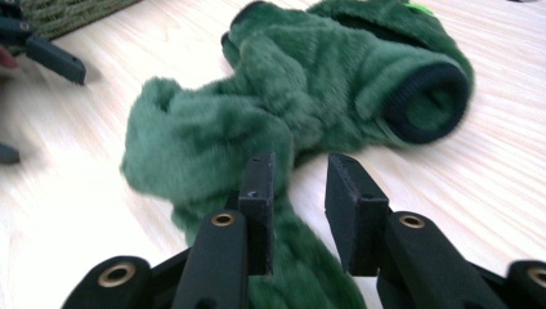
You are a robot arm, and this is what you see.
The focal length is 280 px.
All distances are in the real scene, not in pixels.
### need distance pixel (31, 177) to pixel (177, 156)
13.6 cm

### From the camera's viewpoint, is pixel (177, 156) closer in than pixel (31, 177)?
yes

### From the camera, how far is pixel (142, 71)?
24.1 cm

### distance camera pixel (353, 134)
17.0 cm

